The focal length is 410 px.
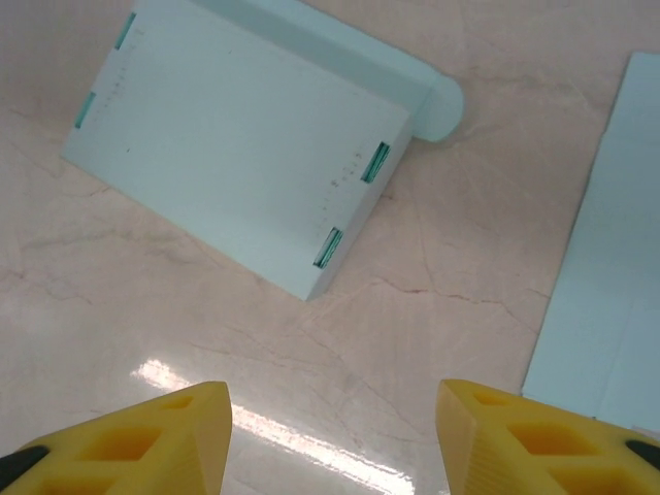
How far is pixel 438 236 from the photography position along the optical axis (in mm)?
224

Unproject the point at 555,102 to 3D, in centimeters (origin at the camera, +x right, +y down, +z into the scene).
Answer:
(12.4, -7.9, 21.7)

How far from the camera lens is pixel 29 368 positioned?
0.254m

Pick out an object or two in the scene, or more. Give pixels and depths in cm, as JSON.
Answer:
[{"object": "box", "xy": [238, 144], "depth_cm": 19.3}]

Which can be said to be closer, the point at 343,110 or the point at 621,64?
the point at 343,110

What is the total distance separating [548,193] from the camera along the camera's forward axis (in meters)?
0.216

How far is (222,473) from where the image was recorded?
8.9 cm

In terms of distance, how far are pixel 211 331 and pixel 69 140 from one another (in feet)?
0.419

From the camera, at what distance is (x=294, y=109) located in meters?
0.190

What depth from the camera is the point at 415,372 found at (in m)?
0.224

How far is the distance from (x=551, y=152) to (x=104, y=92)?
236 mm

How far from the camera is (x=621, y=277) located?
0.691 ft

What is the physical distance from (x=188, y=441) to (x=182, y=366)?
7.35 inches

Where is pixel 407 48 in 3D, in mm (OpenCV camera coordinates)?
(47, -113, 228)

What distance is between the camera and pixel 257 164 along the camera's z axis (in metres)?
0.192

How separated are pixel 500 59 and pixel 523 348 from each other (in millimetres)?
158

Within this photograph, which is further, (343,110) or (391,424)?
(391,424)

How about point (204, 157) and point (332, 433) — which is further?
point (332, 433)
